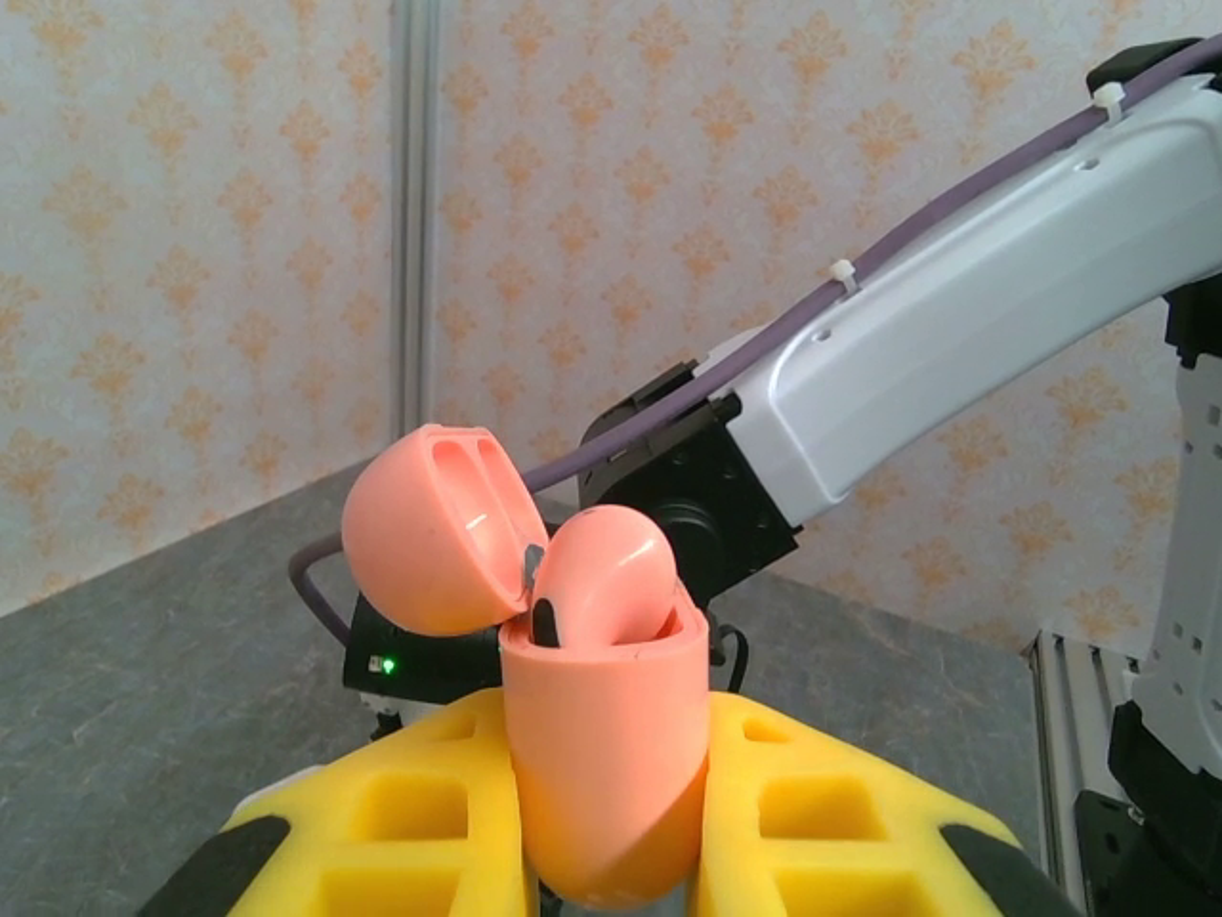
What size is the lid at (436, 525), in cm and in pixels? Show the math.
Real size ≈ 1.9 cm
Edges: (397, 443), (484, 625)
Size in pixels = sqrt((484 - 397)^2 + (625 - 443)^2) = 202 px
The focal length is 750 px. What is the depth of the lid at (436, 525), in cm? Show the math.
Distance from the camera = focal length * real size / size in pixels = 750 * 1.9 / 202 = 7.1 cm
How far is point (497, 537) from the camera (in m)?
0.079
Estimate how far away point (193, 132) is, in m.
0.612
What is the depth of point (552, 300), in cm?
81.4
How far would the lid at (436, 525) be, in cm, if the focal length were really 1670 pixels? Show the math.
Distance from the camera = focal length * real size / size in pixels = 1670 * 1.9 / 202 = 15.7 cm
